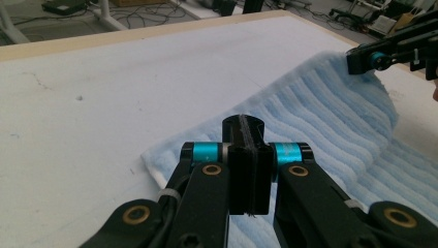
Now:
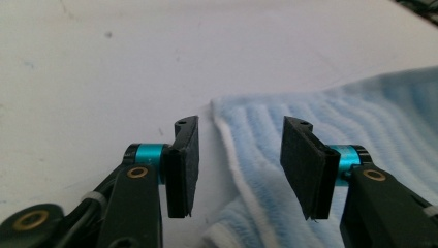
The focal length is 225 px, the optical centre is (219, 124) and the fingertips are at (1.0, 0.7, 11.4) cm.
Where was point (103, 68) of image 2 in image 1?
[79, 127]
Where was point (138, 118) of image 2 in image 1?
[113, 163]
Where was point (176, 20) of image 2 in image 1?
[135, 75]
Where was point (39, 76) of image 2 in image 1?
[25, 144]
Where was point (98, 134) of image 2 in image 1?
[81, 182]
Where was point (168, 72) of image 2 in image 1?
[133, 122]
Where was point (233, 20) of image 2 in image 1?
[184, 67]
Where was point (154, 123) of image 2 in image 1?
[125, 165]
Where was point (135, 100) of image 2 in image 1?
[108, 149]
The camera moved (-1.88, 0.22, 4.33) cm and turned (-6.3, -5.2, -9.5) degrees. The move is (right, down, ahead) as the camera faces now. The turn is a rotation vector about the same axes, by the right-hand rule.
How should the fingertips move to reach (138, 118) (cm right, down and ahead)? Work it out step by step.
Match in image 1: (113, 163)
Lens distortion: small
Without the rotation = (113, 163) rotated by (6.3, 5.2, 9.5) degrees = (135, 122)
Parallax in y = 122 - 118 = 4 px, too small to triangulate
Estimated depth ≈ 13.7 cm
Right of the camera = (x - centre x) * depth / focal length = (138 - 219) * 13.7 / 225 = -4.9 cm
Down from the camera = (y - centre y) * depth / focal length = (118 - 124) * 13.7 / 225 = -0.4 cm
From the fingertips = (right, down, depth) - fingertips = (-4.9, -0.4, 13.7) - (1.0, 0.7, 11.4) = (-5.9, -1.1, 2.3) cm
Between the fingers? no
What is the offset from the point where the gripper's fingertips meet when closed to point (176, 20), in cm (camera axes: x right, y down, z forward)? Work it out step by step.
Match in image 1: (135, 75)
Lens distortion: small, but the parallax is too slight for a reliable depth
Estimated depth ≈ 21.5 cm
Right of the camera = (x - centre x) * depth / focal length = (176 - 219) * 21.5 / 225 = -4.1 cm
Down from the camera = (y - centre y) * depth / focal length = (20 - 124) * 21.5 / 225 = -9.9 cm
From the fingertips = (right, down, depth) - fingertips = (-4.1, -9.9, 21.5) - (1.0, 0.7, 11.4) = (-5.1, -10.6, 10.1) cm
Between the fingers? no
